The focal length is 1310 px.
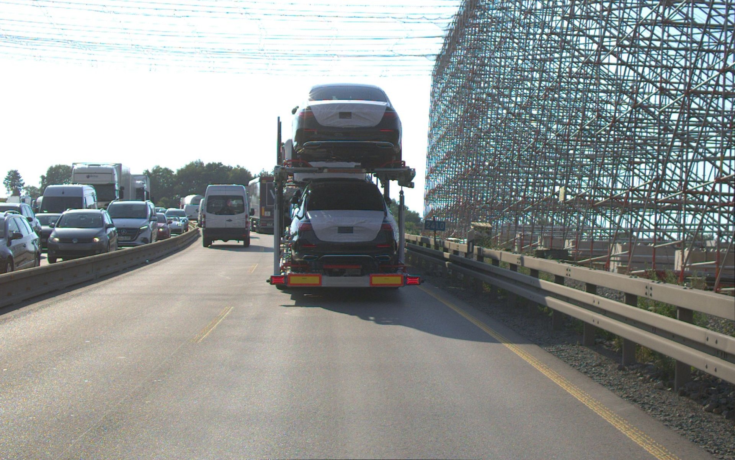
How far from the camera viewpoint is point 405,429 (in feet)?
30.5

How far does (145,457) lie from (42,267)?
50.4 ft

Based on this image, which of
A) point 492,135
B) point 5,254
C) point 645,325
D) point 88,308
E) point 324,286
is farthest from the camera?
point 492,135

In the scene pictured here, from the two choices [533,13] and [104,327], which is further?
[533,13]

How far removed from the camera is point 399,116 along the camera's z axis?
21.6m

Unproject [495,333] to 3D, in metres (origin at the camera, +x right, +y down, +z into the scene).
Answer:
(1.67, 1.37, 16.69)

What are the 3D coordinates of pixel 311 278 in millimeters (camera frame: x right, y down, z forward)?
(-888, 877, 21626)

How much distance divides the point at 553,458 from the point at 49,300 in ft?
50.2

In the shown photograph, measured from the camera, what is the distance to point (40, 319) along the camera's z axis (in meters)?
18.1

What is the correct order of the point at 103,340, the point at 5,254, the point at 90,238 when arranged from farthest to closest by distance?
the point at 90,238
the point at 5,254
the point at 103,340

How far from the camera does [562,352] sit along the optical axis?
48.0 ft

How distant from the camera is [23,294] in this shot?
68.6ft

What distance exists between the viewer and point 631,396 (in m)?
11.1

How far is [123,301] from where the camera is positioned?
21694 millimetres

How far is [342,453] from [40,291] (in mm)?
15097

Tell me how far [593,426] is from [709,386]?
5.31 ft

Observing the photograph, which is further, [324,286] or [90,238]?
[90,238]

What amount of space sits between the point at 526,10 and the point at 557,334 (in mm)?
44860

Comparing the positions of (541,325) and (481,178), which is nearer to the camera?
(541,325)

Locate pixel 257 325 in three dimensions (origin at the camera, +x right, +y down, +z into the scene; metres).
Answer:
(-1.45, 1.33, 17.58)

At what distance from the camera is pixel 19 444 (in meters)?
8.50

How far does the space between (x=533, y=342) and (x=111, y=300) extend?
9.08 m

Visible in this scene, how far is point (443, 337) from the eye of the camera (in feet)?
53.0
